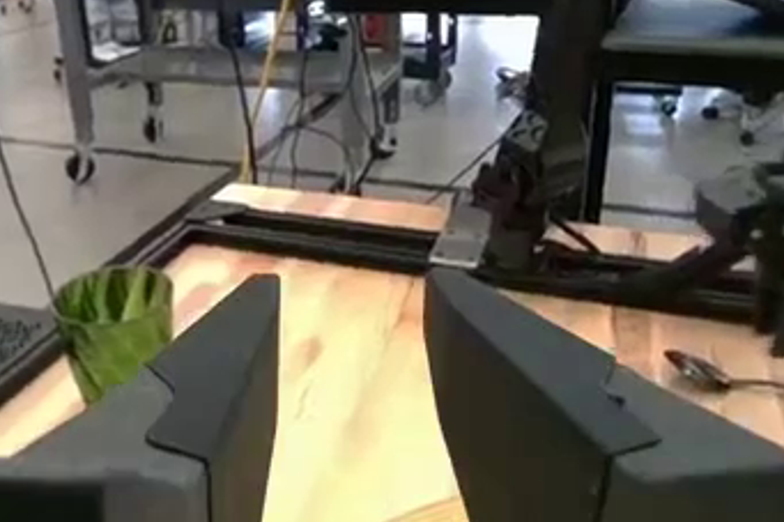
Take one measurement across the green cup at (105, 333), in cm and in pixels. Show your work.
Physical size ≈ 7.6 cm
Opposite edges: (67, 344), (171, 315)
Size in pixels = √((171 - 67)² + (344 - 315)²) = 108 px
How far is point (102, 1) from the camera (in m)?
3.72
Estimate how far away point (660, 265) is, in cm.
75.3
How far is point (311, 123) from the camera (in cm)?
330.3
